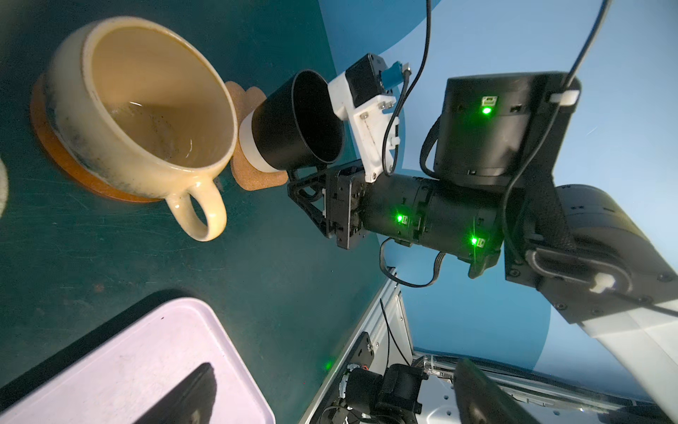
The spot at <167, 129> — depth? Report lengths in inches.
Approximately 8.6in.
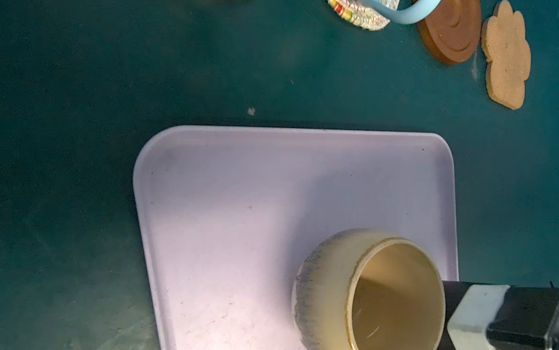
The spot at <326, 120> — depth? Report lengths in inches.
Approximately 10.8in.
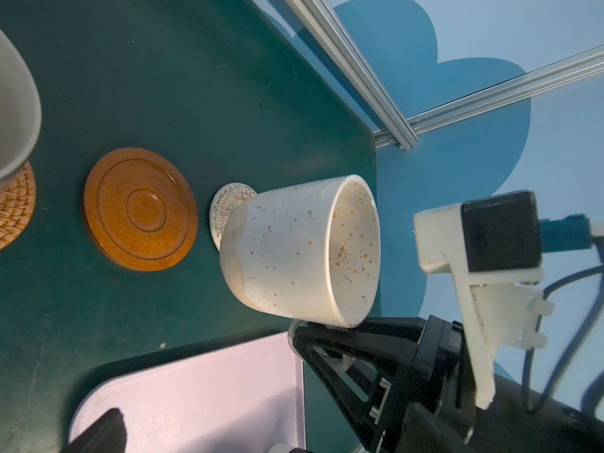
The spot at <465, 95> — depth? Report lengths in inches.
Approximately 28.6in.
